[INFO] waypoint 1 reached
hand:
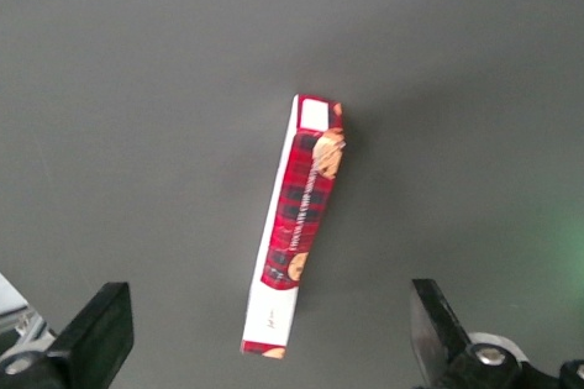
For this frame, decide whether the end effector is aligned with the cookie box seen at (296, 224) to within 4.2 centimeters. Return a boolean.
false
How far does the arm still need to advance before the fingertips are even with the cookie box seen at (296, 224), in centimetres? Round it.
About 21 centimeters, forward only.
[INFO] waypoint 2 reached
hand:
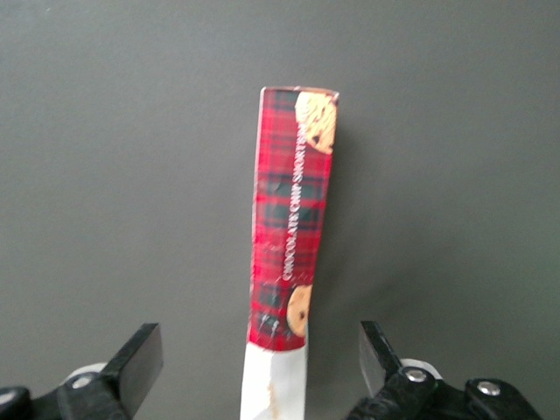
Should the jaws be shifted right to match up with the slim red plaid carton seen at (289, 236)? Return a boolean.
true
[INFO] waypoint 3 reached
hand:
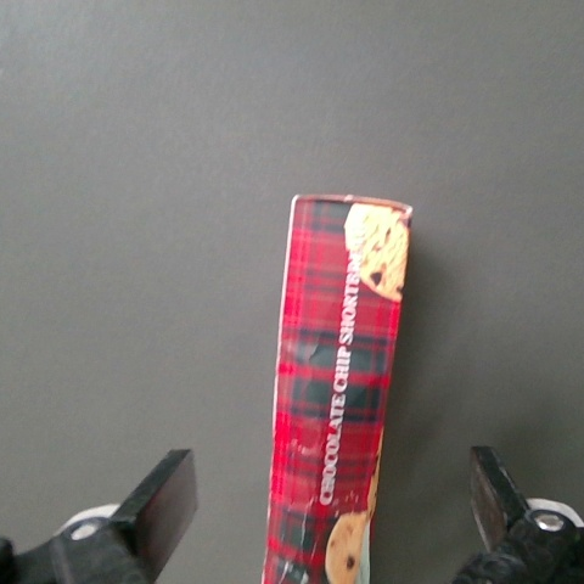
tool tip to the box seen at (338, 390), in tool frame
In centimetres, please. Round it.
Move 0 centimeters to the right, 2 centimeters up and 0 centimeters forward.
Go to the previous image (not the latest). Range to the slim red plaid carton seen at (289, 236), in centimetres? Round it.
Its depth is about 19 centimeters.
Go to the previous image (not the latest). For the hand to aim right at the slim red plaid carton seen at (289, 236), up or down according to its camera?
Up from the camera's view.
